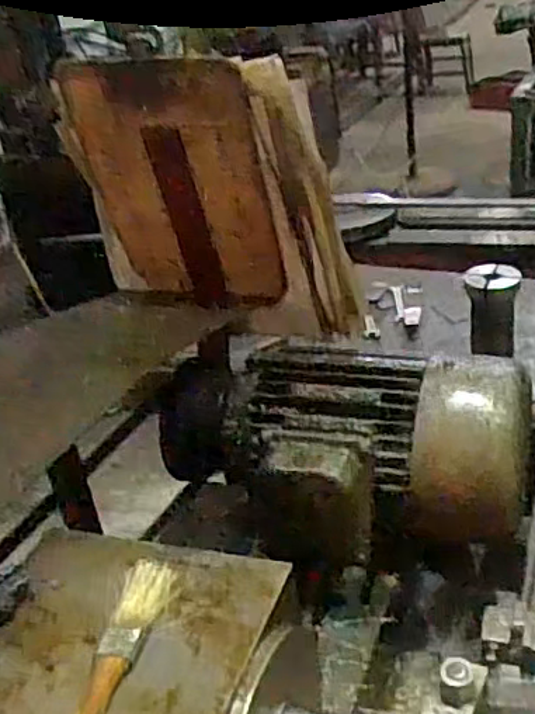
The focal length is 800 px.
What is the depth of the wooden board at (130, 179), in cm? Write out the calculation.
Edges: (171, 58), (171, 294)
Real size ~ 25.0 cm
Apparent size = 294 - 58 = 236 px
Distance from the camera = focal length * real size / apparent size = 800 * 25.0 / 236 = 84.7 cm
